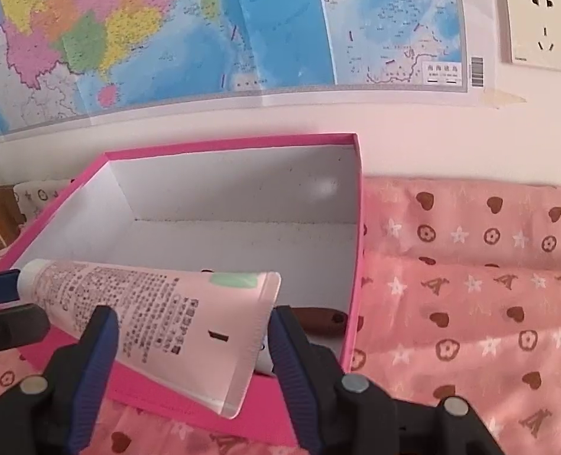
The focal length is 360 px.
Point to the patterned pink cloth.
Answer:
(500, 326)

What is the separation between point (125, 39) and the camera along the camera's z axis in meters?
0.343

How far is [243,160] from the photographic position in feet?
1.198

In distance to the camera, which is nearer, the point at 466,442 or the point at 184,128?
the point at 466,442

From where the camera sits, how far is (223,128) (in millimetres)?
391

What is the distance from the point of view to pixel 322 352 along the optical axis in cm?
9.5

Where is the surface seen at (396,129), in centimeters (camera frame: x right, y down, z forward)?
(12.0, -9.5, 34.3)

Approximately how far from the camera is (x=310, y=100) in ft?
1.137

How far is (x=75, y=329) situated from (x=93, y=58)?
0.365 meters

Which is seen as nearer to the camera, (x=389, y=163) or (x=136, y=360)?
(x=136, y=360)

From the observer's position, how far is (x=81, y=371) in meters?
0.072

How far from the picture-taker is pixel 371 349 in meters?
0.275

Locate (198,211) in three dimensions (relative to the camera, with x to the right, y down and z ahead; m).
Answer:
(-0.097, -0.019, 0.423)

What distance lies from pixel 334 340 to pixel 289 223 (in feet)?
0.528

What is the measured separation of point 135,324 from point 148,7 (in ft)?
1.112

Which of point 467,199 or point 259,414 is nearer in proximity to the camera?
point 259,414

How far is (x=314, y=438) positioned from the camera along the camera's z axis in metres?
0.072

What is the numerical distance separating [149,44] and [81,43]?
101mm
